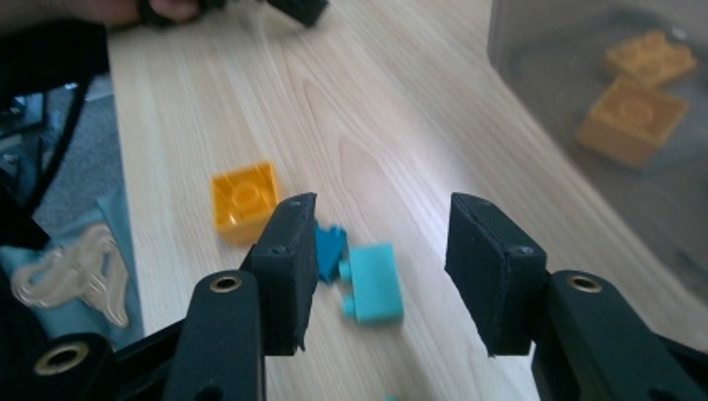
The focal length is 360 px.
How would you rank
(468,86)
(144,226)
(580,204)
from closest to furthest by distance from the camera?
1. (580,204)
2. (144,226)
3. (468,86)

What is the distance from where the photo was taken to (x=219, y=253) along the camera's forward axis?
7.22 inches

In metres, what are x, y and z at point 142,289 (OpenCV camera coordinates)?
(-0.103, 0.044, 0.177)

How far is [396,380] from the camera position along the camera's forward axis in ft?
0.474

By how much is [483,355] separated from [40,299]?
0.280 m

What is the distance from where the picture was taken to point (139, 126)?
240 mm

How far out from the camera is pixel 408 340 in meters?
0.152

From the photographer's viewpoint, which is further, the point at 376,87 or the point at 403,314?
the point at 376,87

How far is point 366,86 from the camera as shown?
23.5cm

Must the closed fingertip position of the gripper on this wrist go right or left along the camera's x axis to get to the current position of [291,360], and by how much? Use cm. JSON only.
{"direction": "left", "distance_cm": 3.5}

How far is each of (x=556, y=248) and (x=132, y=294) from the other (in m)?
0.264

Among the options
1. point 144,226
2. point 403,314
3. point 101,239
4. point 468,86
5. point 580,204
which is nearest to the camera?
point 403,314

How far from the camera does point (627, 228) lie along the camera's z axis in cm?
16.7

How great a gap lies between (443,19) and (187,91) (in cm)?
19.0

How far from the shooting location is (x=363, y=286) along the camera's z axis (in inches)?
5.95

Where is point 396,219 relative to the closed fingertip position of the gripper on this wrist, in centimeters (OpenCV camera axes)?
(1.3, 0.3, 7.0)

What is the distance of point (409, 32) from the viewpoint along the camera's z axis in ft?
0.851

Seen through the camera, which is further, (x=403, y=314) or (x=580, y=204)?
(x=580, y=204)

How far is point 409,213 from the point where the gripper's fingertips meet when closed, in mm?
74

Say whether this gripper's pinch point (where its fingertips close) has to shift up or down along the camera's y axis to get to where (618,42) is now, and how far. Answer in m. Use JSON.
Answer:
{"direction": "up", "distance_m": 0.066}

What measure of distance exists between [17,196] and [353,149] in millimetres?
1301

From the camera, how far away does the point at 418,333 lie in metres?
0.153

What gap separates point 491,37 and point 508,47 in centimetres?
1.9

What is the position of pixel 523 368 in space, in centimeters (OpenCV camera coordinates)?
(6.7, 6.6, 14.2)

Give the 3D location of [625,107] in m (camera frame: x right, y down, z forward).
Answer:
(0.109, -0.037, 0.144)

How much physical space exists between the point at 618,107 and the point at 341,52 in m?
0.173

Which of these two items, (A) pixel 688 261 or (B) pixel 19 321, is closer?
(A) pixel 688 261
